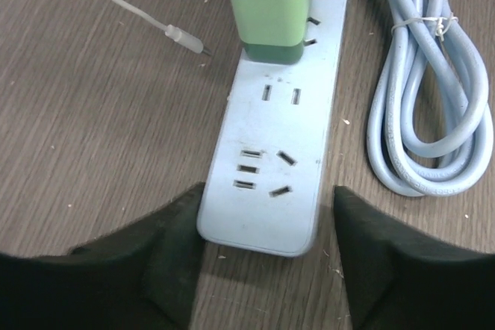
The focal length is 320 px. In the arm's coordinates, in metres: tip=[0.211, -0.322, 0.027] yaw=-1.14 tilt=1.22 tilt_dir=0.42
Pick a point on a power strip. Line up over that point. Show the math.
Power strip: pixel (257, 216)
Spot straight below the gripper: (271, 191)
Gap right in the image: about -0.005 m
Gap up in the image: about -0.015 m
Image right, in the arm's axes = (cos(yaw), sin(yaw)) = (cos(-1.14), sin(-1.14)) = (0.418, -0.909)
Image up, in the arm's axes = (-sin(yaw), cos(yaw)) = (0.909, 0.418)
Move = gap right * image right + gap up * image up = -0.005 * (0.418, -0.909) + (-0.015) * (0.909, 0.418) = (-0.016, -0.002) m
Goal = tip + move = (0.211, -0.322) + (-0.016, -0.002) = (0.195, -0.324) m
Distance to move = sqrt((-0.016)^2 + (-0.002)^2) = 0.016 m
Lined up already (within 0.02 m)? 0.016 < 0.02, so yes
